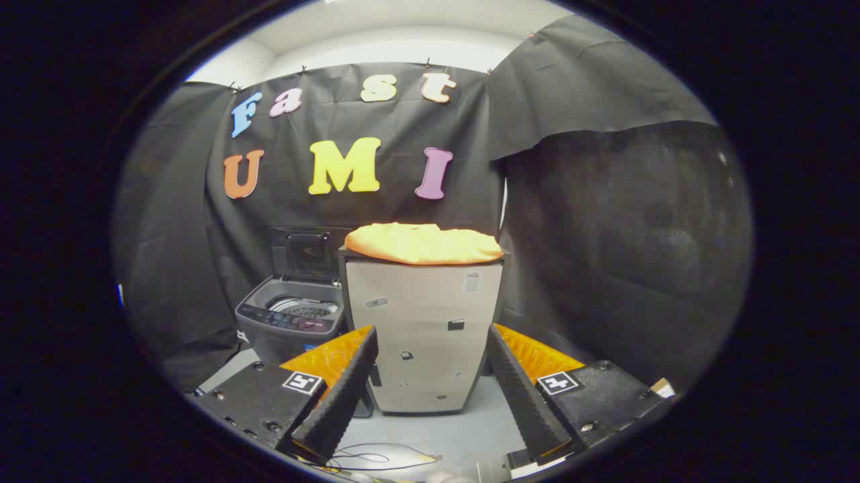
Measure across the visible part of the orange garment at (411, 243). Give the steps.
Real size ≈ 33.1 cm
Endpoints: (345, 241), (499, 247)
Size in pixels = √((499 - 345)² + (247 - 241)²) = 154 px
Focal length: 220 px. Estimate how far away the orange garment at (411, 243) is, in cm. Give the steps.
Depth = focal length × real size / size in pixels = 220 × 33.1 / 154 = 47.3 cm
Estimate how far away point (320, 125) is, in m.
0.817
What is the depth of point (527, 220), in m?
0.840
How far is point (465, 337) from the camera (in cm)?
47.7
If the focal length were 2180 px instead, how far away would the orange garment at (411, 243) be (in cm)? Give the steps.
Depth = focal length × real size / size in pixels = 2180 × 33.1 / 154 = 468.6 cm
